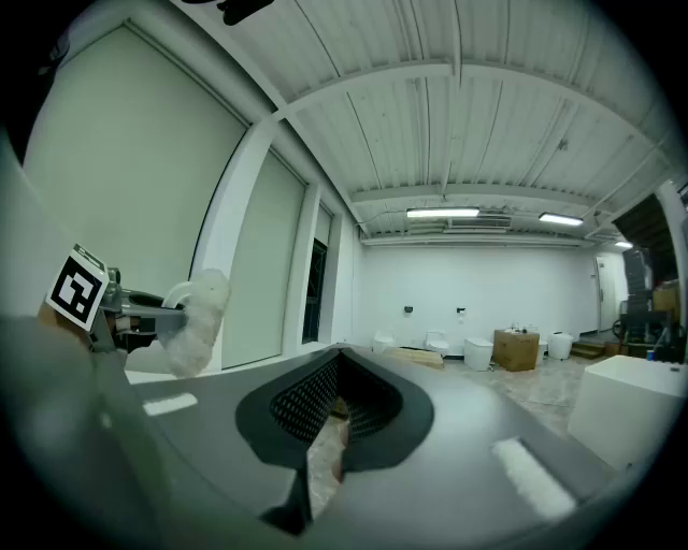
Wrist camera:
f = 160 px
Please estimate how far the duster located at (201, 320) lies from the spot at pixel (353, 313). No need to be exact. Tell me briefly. approx 300 centimetres
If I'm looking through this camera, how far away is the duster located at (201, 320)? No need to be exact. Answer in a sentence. It's about 17 centimetres away.
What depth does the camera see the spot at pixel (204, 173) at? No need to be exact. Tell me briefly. About 85 centimetres.
